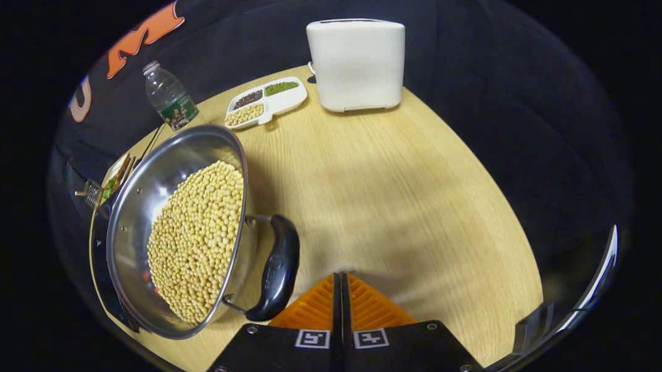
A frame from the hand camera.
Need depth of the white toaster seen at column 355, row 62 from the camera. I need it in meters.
0.19 meters

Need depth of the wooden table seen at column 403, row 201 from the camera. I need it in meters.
0.17 meters

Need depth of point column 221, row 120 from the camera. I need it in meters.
0.32 meters

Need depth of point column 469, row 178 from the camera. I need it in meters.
0.18 meters

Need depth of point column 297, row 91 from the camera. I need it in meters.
0.30 meters

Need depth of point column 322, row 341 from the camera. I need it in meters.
0.05 meters

